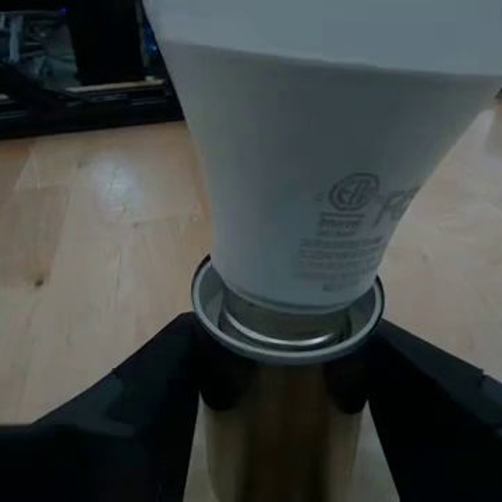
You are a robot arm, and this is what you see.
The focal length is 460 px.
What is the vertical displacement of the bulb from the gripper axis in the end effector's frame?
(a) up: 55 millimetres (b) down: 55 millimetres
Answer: (a)
